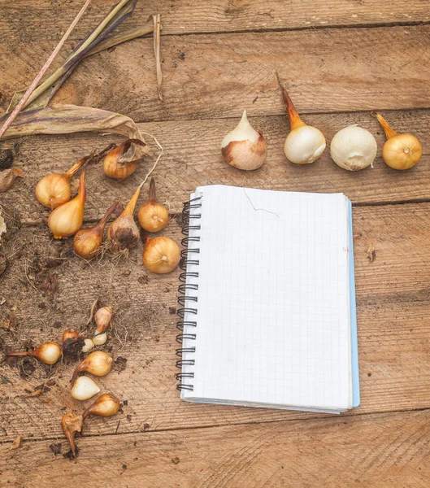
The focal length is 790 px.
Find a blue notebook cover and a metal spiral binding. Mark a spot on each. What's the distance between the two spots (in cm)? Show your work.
Blue notebook cover: at (353, 319), depth ≈ 74.4 cm
Metal spiral binding: at (185, 288), depth ≈ 74.4 cm
Gap in the image plane ≈ 16.1 cm
Depth gap = 74.4 − 74.4 = 0.0 cm
Total distance = √(gap in the image plane² + depth gap²) = √(16.1² + 0.0²) = 16.1 cm
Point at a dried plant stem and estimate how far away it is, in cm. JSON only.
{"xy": [158, 52], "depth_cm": 78.9}
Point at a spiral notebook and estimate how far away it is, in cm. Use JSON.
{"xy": [267, 301], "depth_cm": 74.0}
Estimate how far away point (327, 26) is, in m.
0.81
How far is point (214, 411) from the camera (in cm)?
73.1
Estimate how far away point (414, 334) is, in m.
0.75
